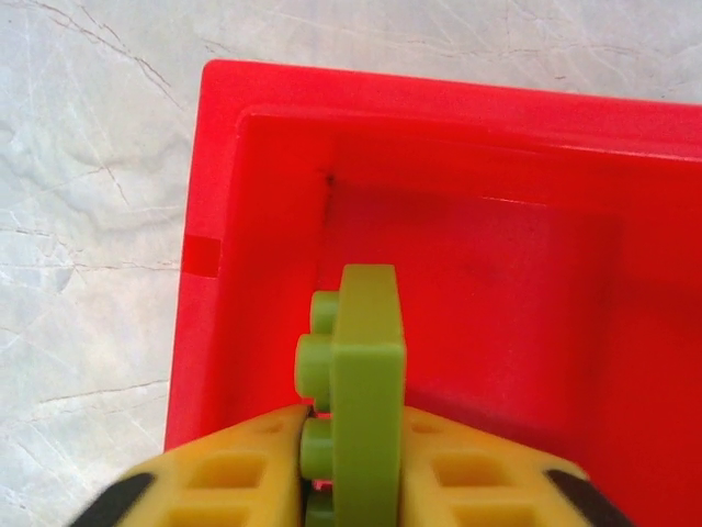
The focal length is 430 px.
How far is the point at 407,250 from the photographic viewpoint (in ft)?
0.482

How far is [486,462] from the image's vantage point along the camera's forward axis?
6.9 cm

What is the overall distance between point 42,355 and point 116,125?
3.82 inches

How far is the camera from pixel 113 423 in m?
0.171

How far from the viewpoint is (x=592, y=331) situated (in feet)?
0.459

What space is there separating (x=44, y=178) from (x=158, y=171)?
0.159ft

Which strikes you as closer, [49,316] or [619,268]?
[619,268]

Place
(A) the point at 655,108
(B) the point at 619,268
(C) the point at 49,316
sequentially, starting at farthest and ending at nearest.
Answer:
1. (C) the point at 49,316
2. (B) the point at 619,268
3. (A) the point at 655,108

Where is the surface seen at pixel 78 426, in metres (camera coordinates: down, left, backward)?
(0.066, 0.108, -0.173)

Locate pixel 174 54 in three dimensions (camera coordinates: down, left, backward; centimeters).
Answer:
(-7.6, 6.2, -15.5)

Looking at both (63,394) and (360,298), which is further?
(63,394)

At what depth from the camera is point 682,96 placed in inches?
5.24

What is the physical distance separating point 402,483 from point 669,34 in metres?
0.155

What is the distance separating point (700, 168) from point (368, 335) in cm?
6.0

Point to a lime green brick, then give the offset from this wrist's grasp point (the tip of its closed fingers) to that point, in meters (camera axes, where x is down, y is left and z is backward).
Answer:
[364,373], offset (-0.021, -0.002, 0.035)

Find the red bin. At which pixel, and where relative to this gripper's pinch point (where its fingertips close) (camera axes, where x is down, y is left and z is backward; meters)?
(273, 132), offset (-0.059, 0.013, 0.016)

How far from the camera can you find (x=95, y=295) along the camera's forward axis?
6.58 inches

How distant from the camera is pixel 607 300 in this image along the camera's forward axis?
0.138 metres

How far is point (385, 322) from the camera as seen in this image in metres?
0.065
